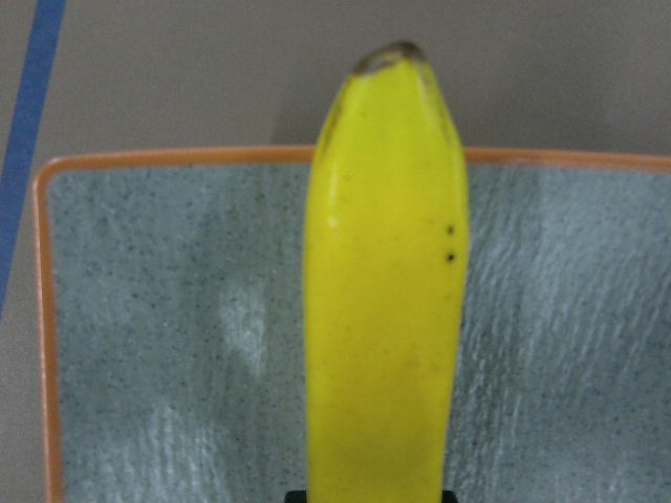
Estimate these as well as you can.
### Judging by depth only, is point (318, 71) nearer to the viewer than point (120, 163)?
No

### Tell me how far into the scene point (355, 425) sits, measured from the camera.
Around 4.7 inches

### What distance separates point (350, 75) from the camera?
Around 4.3 inches

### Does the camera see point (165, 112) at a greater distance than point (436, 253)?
Yes

